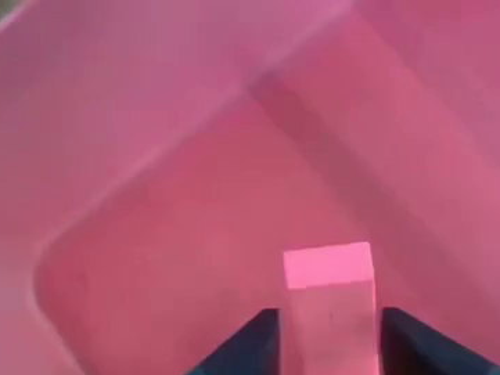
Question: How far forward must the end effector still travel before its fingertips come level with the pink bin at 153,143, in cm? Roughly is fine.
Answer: 6

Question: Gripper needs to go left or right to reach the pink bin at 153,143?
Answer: left

